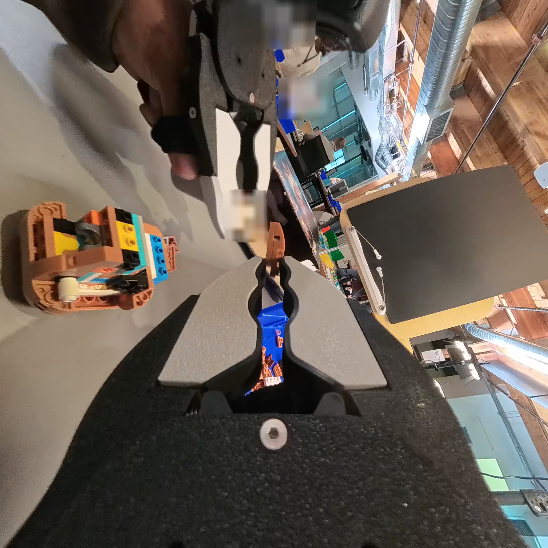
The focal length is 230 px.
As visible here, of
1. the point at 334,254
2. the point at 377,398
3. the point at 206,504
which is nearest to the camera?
the point at 206,504

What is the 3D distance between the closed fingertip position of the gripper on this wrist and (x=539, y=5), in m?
4.459

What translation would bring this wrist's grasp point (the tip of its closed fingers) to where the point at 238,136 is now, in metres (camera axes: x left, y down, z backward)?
(0.026, -0.093, -0.026)

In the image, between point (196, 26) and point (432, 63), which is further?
point (432, 63)

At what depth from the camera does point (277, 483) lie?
0.043 meters

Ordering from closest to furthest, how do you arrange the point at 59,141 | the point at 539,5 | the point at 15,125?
the point at 15,125 < the point at 59,141 < the point at 539,5

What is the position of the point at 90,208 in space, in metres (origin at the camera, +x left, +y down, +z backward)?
(0.135, -0.048, -0.169)

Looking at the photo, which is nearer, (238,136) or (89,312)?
(89,312)

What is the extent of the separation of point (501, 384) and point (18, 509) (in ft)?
22.810

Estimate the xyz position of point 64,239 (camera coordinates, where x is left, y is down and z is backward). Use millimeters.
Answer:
(109, -18, -119)

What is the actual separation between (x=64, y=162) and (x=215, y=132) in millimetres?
112

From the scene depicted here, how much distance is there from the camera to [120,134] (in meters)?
0.219

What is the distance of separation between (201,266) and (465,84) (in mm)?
5758

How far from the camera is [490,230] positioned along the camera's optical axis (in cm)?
52.0

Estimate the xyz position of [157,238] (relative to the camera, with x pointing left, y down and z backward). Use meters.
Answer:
(0.083, -0.025, -0.164)

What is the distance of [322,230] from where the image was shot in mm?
3420

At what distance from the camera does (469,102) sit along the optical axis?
383.5 centimetres

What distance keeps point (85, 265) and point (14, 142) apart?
0.107 metres

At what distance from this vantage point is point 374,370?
0.068 m

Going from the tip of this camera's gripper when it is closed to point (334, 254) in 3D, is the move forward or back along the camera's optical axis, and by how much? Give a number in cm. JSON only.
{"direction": "forward", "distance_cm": 200.4}

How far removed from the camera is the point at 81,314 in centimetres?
14.1

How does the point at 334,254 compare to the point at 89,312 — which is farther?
the point at 334,254

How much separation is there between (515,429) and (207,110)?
7066 millimetres

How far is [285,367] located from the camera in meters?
0.076

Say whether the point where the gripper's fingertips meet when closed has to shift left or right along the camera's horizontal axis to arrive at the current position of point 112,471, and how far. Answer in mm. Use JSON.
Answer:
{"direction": "left", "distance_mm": 30}

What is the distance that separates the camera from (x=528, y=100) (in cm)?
257.3

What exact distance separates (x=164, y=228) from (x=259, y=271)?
0.527 ft
